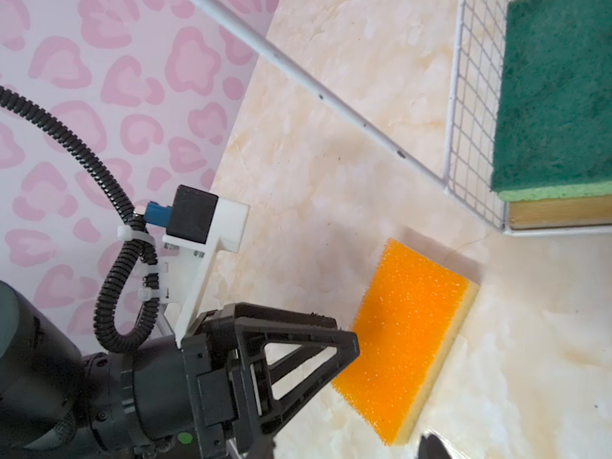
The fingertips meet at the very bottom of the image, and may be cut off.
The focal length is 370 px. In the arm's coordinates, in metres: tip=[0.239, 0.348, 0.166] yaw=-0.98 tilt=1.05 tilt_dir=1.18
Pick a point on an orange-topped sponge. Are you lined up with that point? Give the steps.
Orange-topped sponge: at (418, 300)
Where the gripper would land if it went straight down: (543, 418)
Error right in the picture ≈ -0.062 m
Error up in the picture ≈ 0.067 m
Picture right, in the arm's axes = (cos(yaw), sin(yaw)) = (cos(-0.98), sin(-0.98)) = (0.557, -0.830)
Picture up, in the arm's axes = (-sin(yaw), cos(yaw)) = (0.830, 0.557)
Move = error right · picture right + error up · picture up = -0.062 · (0.557, -0.830) + 0.067 · (0.830, 0.557) = (0.021, 0.089) m
Goal = tip + move = (0.239, 0.348) + (0.021, 0.089) = (0.260, 0.437) m
Length of the move = √(0.021² + 0.089²) = 0.091 m
Lined up (within 0.02 m)? 0.091 ≥ 0.02, so no
